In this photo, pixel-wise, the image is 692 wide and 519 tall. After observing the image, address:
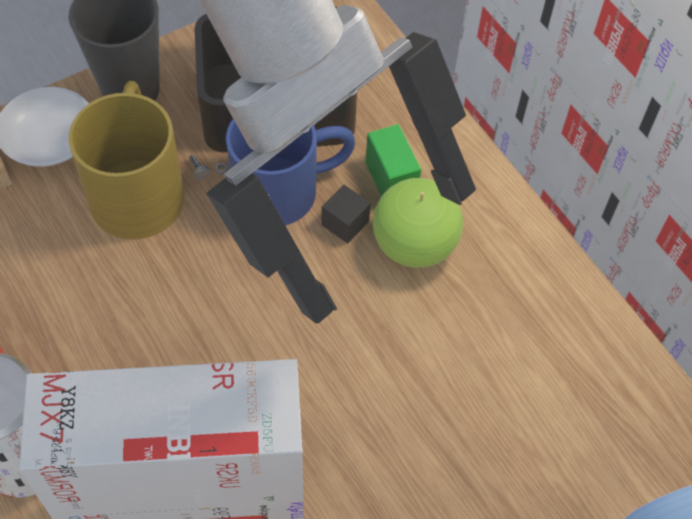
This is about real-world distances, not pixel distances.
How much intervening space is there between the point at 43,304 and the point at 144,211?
0.11 meters

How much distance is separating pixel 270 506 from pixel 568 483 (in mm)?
250

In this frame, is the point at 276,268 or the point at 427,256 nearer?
the point at 276,268

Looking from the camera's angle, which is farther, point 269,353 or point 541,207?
point 541,207

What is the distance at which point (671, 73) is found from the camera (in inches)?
41.29

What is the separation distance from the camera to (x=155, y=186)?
2.936 ft

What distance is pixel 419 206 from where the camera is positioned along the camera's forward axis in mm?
890

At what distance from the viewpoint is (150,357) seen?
892mm

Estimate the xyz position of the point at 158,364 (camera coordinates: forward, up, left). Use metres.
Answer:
(0.889, -0.085, 0.151)

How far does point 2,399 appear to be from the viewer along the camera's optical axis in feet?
2.43

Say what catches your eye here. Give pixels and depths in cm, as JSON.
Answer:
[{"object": "box", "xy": [166, 442], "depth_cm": 65.0}, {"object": "cube", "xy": [345, 214], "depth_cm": 93.1}]

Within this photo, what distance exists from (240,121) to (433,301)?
1.284 feet

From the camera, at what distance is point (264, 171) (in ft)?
2.92

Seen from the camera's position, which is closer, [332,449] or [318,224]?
[332,449]

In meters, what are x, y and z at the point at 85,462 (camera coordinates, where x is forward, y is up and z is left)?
(0.643, -0.118, 0.152)

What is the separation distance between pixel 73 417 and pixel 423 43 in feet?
0.98

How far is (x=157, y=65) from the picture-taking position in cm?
98.9

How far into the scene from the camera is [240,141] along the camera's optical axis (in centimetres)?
94.4
